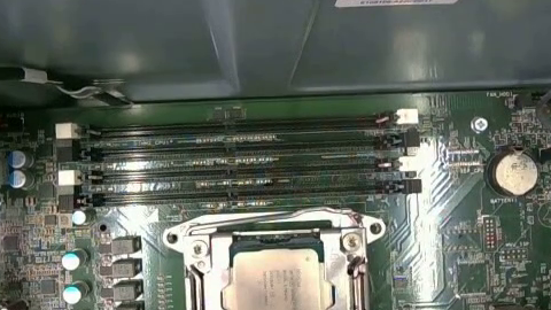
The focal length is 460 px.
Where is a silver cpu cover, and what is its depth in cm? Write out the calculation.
Location: (266, 270)
Endpoints: (186, 298), (368, 287)
Apparent size = √((368 − 186)² + (298 − 287)²) = 182 px
True size ≈ 8.3 cm
Distance = focal length × true size / apparent size = 460 × 8.3 / 182 = 21.0 cm
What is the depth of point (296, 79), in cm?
18.5
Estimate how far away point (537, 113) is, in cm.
21.1
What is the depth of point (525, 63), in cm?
17.4
